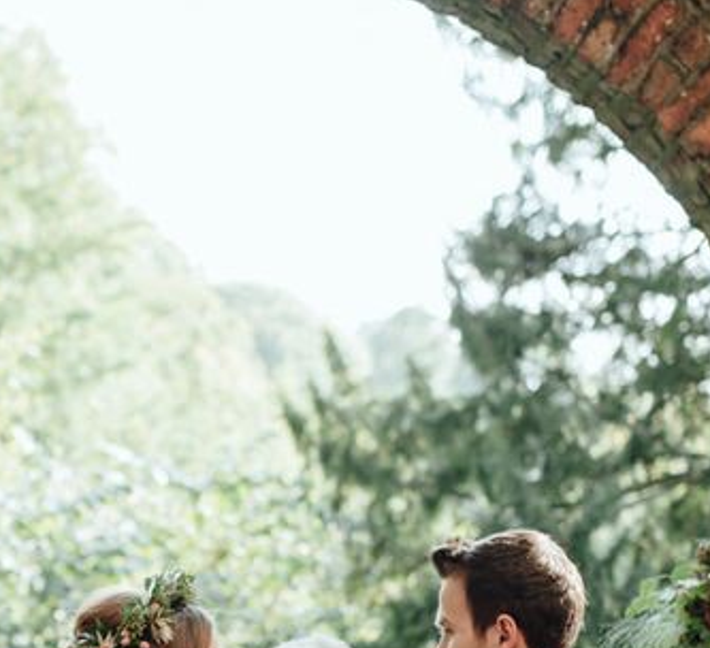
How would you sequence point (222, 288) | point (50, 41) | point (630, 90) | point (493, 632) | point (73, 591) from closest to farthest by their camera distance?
point (493, 632) < point (630, 90) < point (73, 591) < point (50, 41) < point (222, 288)

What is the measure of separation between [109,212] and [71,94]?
4.08ft

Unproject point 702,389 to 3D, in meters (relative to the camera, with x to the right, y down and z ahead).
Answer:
(1.73, 0.32, 10.27)

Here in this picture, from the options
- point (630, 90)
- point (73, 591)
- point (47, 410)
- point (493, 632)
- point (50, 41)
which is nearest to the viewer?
point (493, 632)

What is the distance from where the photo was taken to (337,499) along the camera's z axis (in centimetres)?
1067

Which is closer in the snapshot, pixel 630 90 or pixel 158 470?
pixel 630 90

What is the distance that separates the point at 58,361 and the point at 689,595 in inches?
508

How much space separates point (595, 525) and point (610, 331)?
42.8 inches

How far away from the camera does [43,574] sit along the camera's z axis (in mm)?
9350

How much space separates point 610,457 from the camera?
10263 mm

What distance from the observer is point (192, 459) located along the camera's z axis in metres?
17.1

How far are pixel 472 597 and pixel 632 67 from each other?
221 centimetres

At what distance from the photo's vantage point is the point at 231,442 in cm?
1786

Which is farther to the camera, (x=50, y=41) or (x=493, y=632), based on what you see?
(x=50, y=41)

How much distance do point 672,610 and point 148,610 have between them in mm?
1762

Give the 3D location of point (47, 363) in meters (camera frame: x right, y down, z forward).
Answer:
(-2.47, 0.32, 16.10)

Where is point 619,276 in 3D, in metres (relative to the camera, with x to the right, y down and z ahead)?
(1.36, -0.25, 10.55)

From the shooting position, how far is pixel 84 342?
17998 millimetres

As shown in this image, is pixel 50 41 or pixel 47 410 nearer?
pixel 47 410

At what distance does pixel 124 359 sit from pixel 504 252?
8.46m

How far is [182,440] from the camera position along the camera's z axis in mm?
18255

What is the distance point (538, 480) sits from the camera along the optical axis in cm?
1031

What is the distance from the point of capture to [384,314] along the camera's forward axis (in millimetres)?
24987
